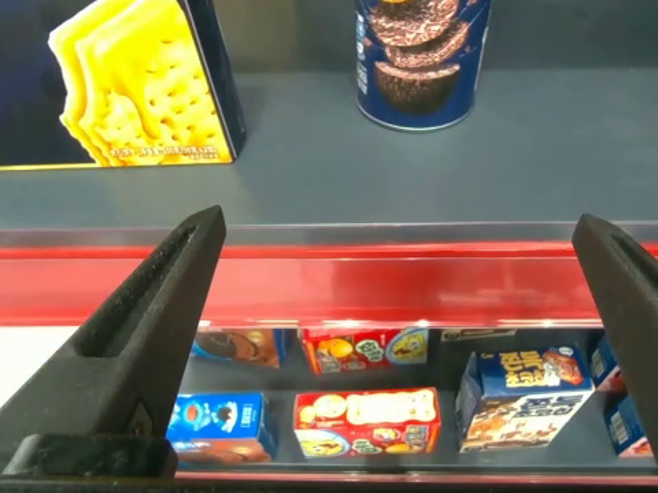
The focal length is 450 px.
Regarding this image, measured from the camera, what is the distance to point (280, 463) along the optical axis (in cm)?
48.3

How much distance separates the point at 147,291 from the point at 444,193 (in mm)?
139

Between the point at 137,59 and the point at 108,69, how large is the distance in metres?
0.013

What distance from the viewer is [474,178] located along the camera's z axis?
0.201 m

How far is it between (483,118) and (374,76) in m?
0.062

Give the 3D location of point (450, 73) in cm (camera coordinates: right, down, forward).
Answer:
(5.5, -7.8, 19.9)

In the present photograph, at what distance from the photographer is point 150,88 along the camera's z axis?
192mm

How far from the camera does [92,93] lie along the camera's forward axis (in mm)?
195

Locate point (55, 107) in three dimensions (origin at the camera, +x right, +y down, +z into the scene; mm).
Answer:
(-117, -60, 201)

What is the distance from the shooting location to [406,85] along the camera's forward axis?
204 millimetres

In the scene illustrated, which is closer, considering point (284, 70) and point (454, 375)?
point (284, 70)

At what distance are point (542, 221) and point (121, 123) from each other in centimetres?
18.8

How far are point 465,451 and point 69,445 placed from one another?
49.4 centimetres

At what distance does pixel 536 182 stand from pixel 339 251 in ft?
0.315

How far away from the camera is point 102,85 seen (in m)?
0.192

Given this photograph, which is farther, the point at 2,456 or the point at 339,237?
the point at 339,237

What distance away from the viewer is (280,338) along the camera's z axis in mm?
549

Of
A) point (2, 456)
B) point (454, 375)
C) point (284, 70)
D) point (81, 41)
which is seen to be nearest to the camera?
point (2, 456)

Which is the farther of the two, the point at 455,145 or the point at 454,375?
the point at 454,375

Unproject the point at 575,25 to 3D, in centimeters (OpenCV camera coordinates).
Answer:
(15.8, -14.2, 27.6)

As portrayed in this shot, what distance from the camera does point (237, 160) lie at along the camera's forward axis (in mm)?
220

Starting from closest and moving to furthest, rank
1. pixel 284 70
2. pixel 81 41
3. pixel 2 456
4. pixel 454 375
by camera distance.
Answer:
pixel 2 456, pixel 81 41, pixel 284 70, pixel 454 375

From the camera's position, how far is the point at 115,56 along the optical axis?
0.598 ft
